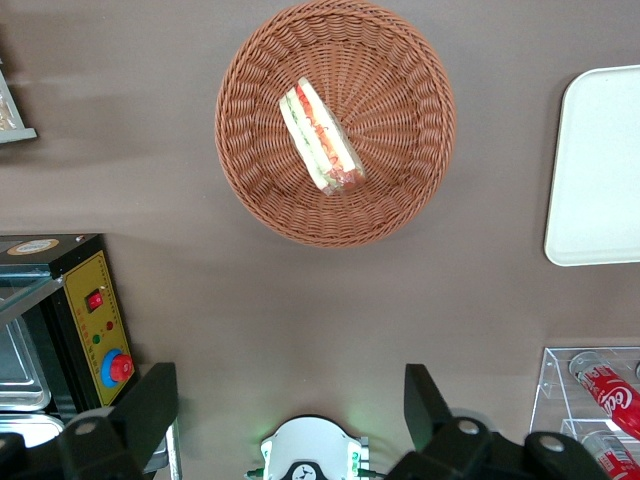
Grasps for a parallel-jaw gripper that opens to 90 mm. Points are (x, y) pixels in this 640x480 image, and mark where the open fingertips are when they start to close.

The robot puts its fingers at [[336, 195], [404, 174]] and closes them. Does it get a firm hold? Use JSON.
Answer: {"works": false, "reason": "finger_hits_object"}

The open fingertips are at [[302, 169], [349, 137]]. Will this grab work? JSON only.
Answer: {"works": true}

